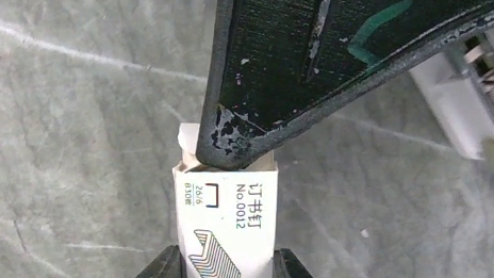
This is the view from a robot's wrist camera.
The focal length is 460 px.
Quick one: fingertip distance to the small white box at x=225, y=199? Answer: 2.7 centimeters.
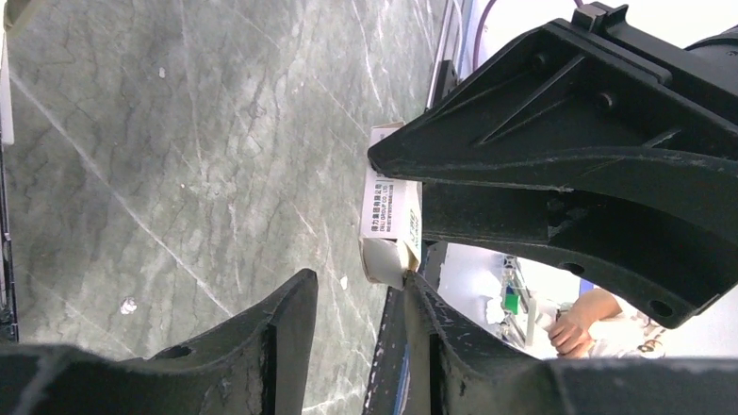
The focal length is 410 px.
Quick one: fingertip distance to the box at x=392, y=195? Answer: 3.2 centimeters.
